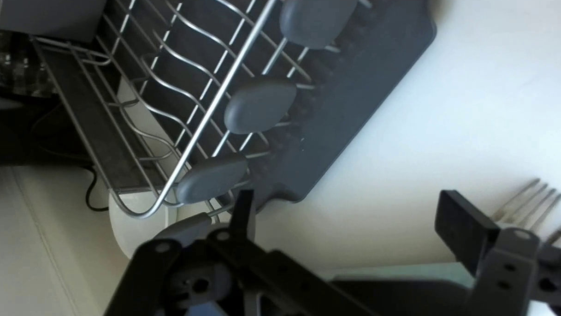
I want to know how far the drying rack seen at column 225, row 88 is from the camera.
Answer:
21.8 centimetres
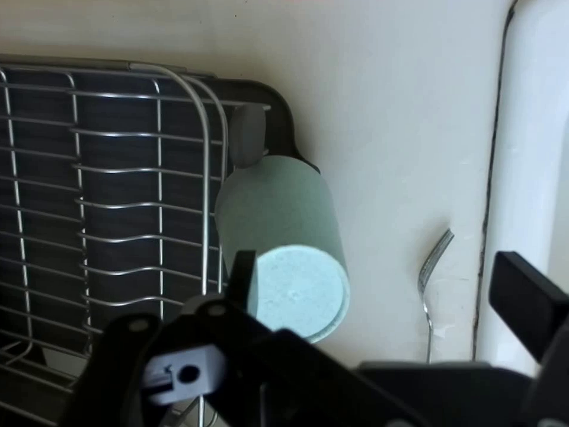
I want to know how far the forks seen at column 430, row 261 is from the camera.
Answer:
35.8 centimetres
